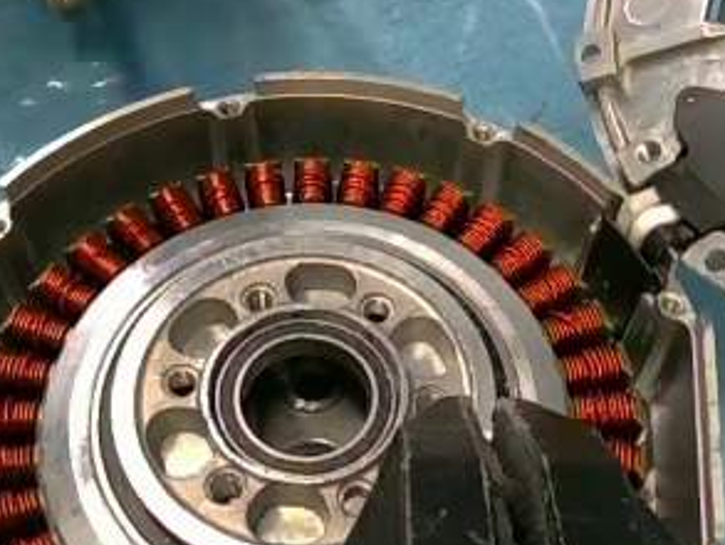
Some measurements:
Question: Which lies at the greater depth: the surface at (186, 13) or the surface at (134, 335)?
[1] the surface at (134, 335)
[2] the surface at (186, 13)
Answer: [2]

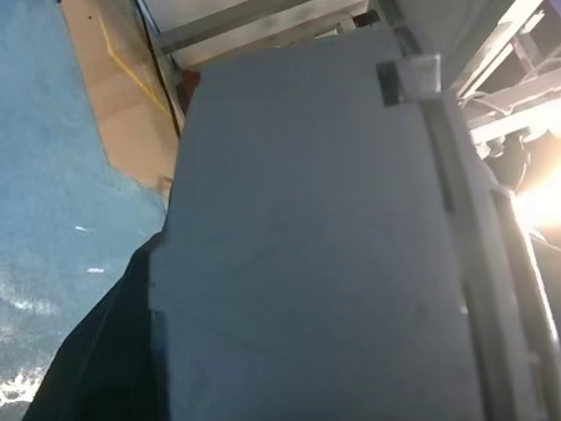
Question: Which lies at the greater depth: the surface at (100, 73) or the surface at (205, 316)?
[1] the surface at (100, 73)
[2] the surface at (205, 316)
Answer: [1]

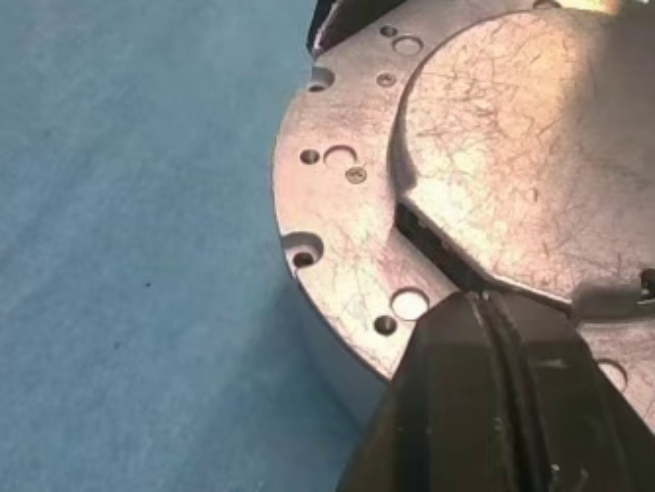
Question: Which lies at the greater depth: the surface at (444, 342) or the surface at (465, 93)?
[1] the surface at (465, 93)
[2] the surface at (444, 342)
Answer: [1]

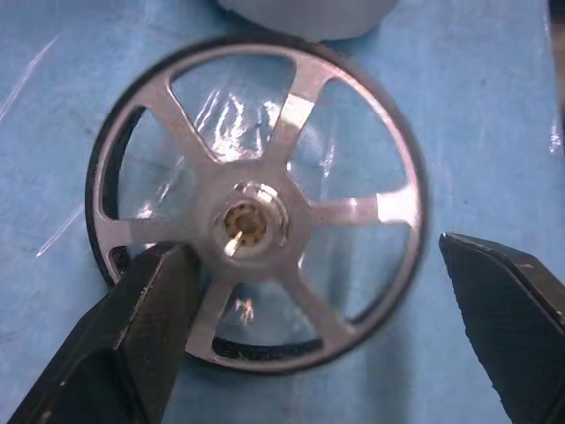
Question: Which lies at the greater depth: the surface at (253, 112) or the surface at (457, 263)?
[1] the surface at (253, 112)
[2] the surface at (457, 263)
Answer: [1]

